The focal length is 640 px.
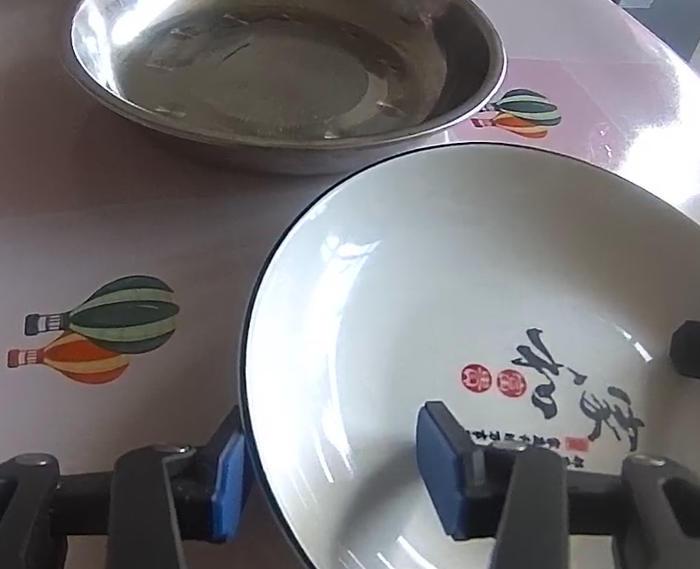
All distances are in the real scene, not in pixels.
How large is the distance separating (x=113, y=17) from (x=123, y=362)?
0.17m

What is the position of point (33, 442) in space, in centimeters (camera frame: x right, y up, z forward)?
(-8.9, -4.5, 16.0)

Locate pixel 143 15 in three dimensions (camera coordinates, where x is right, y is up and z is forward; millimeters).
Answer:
(-99, 129, 274)

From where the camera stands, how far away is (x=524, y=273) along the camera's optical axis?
0.21 metres

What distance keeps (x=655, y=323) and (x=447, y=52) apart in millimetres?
168

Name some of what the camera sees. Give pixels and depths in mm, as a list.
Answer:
- large steel basin (286,57): 293 mm
- white plate (503,287): 205 mm

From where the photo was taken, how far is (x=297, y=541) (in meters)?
0.12

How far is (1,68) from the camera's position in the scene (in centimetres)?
26.8

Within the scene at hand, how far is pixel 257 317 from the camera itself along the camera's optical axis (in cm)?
15.4

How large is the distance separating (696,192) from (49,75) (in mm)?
326

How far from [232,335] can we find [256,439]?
0.07 meters

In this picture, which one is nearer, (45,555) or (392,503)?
(45,555)

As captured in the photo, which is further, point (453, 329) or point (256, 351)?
point (453, 329)

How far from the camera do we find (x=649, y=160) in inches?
11.66

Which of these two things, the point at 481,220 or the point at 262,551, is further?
the point at 481,220

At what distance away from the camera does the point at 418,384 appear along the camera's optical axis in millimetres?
180

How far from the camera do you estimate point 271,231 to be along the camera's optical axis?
22.4 cm

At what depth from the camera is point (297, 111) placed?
0.27 meters
